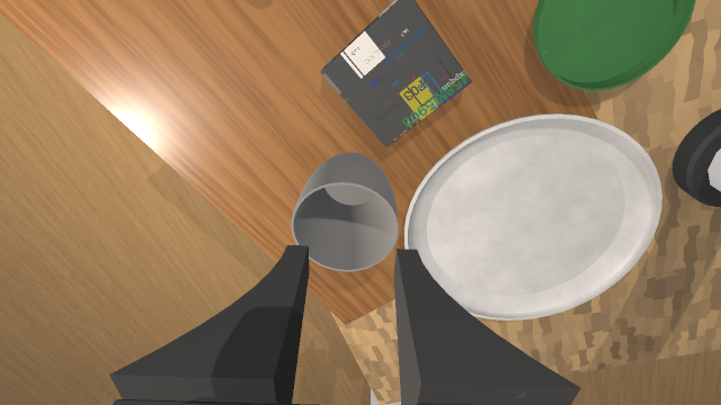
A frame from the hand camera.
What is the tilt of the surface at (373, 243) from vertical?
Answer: 3°
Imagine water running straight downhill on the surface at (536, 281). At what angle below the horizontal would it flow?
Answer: 0°
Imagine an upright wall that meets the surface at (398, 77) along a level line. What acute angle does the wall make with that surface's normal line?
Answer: 0°
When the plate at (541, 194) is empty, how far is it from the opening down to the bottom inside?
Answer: 0.014 m
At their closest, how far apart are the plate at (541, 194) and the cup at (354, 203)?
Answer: 0.022 m
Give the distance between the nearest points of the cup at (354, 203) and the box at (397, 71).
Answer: 0.015 m
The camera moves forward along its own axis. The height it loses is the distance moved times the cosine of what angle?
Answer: 31°
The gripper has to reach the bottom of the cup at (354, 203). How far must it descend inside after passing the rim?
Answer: 0.080 m
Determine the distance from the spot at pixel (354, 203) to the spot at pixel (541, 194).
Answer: 0.172 m
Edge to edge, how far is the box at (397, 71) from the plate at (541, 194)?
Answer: 0.038 m
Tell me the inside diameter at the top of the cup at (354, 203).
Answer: 0.076 m
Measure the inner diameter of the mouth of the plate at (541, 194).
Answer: 0.222 m
